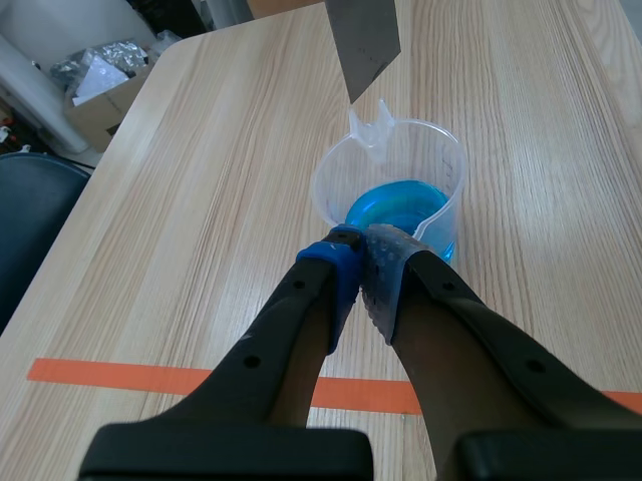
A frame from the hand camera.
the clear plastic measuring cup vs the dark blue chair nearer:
The clear plastic measuring cup.
